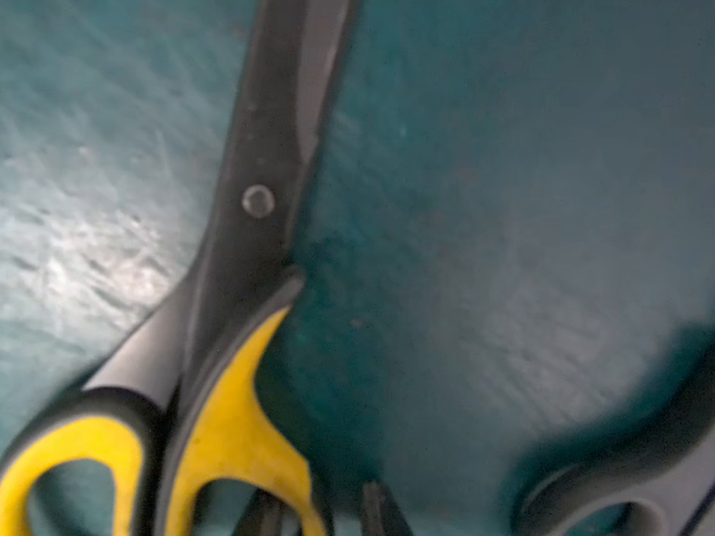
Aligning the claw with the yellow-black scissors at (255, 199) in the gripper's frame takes 8 mm to the left and 67 mm up.
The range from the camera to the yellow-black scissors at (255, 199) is 71 mm.
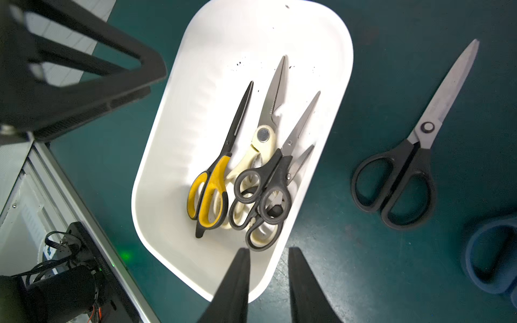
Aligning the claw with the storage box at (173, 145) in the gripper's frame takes 99 mm to the left and 10 mm up.
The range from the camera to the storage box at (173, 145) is 206 mm.
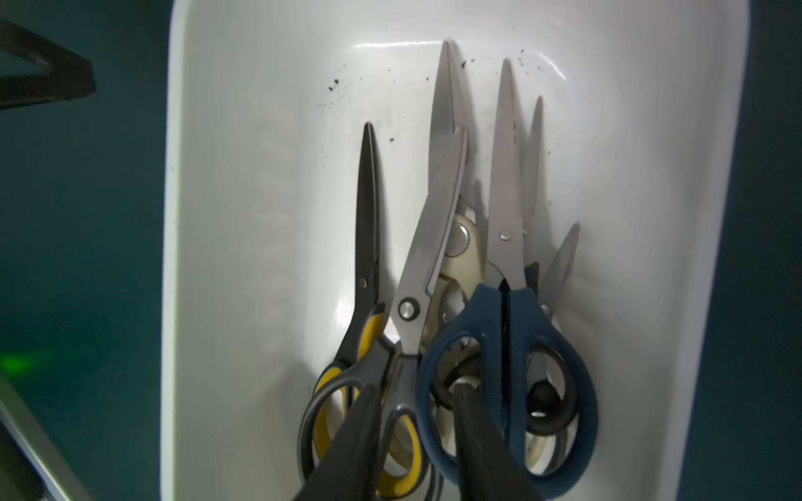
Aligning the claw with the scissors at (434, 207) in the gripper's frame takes 14 mm to the right and 45 mm up.
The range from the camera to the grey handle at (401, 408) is 119 mm.
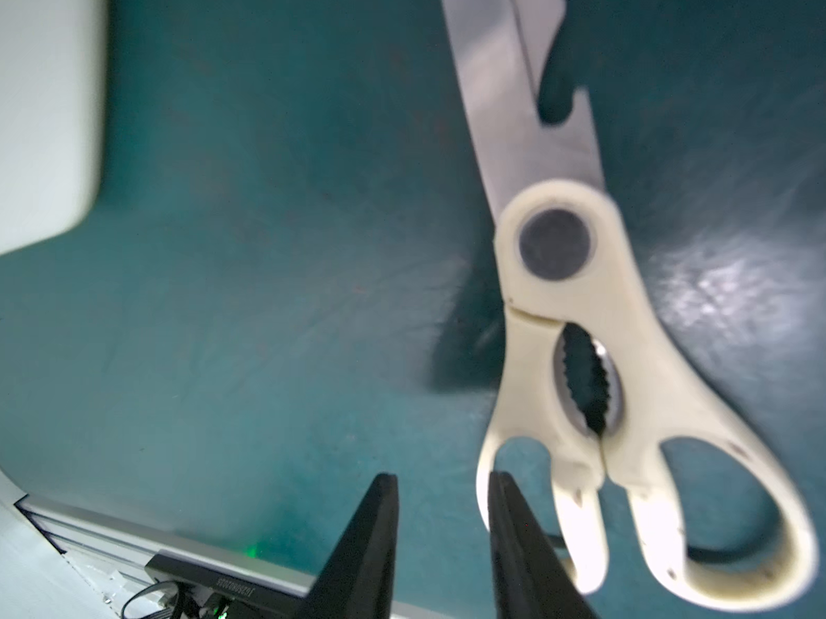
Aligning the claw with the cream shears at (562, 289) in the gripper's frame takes 30 mm to the right and 56 mm up.
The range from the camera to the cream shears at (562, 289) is 78 mm.
